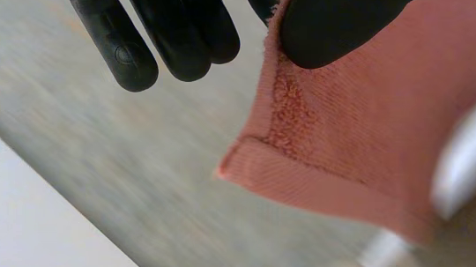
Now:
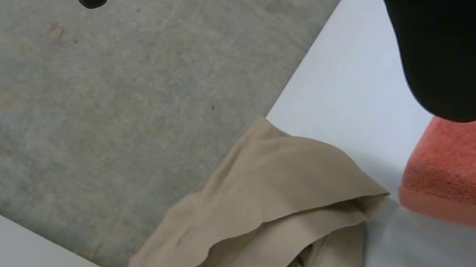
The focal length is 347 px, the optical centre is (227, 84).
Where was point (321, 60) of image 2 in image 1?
out of view
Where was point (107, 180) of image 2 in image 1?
[229, 223]
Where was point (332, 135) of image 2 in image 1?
out of view
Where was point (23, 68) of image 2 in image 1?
[155, 83]
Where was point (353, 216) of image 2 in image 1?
out of view
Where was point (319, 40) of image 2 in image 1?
out of view
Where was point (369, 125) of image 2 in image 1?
out of view
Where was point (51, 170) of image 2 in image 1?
[169, 201]
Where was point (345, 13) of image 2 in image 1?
out of view
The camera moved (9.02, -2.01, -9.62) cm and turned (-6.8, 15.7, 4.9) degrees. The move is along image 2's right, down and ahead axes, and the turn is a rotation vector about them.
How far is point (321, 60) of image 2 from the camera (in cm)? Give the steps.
Same point in image 1: out of view, so can't triangulate
Estimated depth ≈ 61.1 cm
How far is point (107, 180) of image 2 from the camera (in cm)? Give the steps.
Same point in image 1: (229, 223)
Lens distortion: small
Corrected for the turn = (229, 223) rotated by (6.8, -15.7, -4.9) degrees = (144, 184)
Disparity in x = 144 − 107 = 37 px
Pixels from centre = 144 − 227 = -83 px
Depth = (focal length × move right − pixels from centre × move ahead) ÷ disparity = (347 × 9.02 − (-83) × (-9.62)) ÷ 37 = (3129.94 − 798.46) ÷ 37 = 2331.48 ÷ 37 = 63.0 cm
